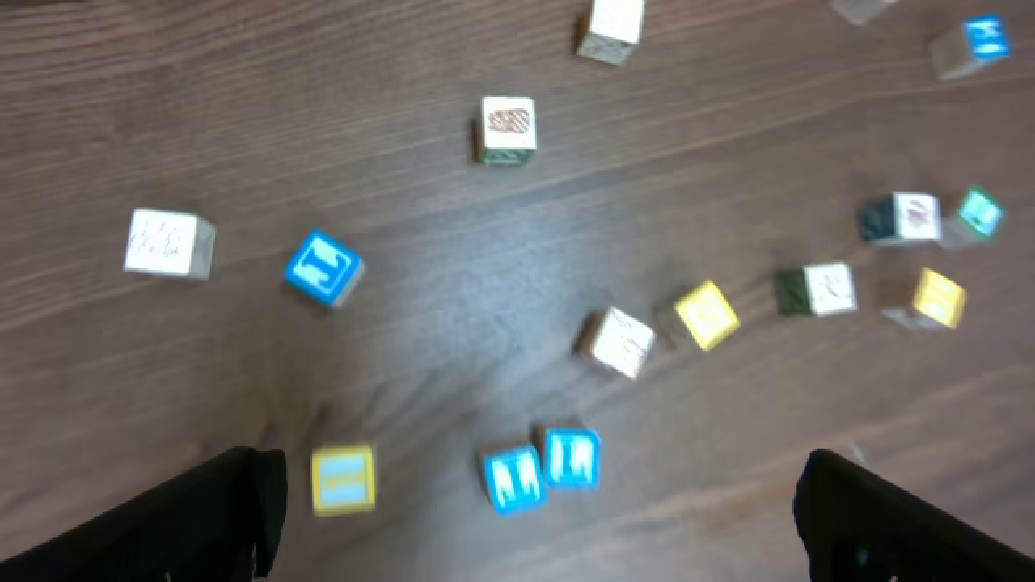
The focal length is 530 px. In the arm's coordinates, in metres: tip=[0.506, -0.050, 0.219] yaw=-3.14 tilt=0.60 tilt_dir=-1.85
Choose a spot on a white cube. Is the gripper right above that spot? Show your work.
White cube: pixel (167, 244)
Spot straight below the gripper: (445, 391)
Gap right in the image: about -0.144 m
Gap up in the image: about 0.075 m
Image right, in the arm's axes = (cos(yaw), sin(yaw)) = (cos(-3.14), sin(-3.14)) = (-1.000, -0.002)
Image up, in the arm's axes = (-sin(yaw), cos(yaw)) = (0.002, -1.000)
Move = gap right * image right + gap up * image up = -0.144 * (-1.000, -0.002) + 0.075 * (0.002, -1.000) = (0.144, -0.075) m
Target = tip + move = (0.506, -0.050) + (0.144, -0.075) = (0.650, -0.125) m
Length of the move = sqrt(0.144^2 + (-0.075)^2) = 0.162 m
Lined up (within 0.02 m)? 0.162 >= 0.02, so no
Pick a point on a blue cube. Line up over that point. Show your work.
Blue cube: pixel (322, 267)
Spot straight below the gripper: (445, 391)
Gap right in the image: about -0.068 m
Gap up in the image: about 0.066 m
Image right, in the arm's axes = (cos(yaw), sin(yaw)) = (cos(-3.14), sin(-3.14)) = (-1.000, -0.002)
Image up, in the arm's axes = (-sin(yaw), cos(yaw)) = (0.002, -1.000)
Move = gap right * image right + gap up * image up = -0.068 * (-1.000, -0.002) + 0.066 * (0.002, -1.000) = (0.068, -0.066) m
Target = tip + move = (0.506, -0.050) + (0.068, -0.066) = (0.574, -0.116) m
Length of the move = sqrt(0.068^2 + (-0.066)^2) = 0.095 m
Lined up before the move (within 0.02 m)? 0.095 >= 0.02, so no
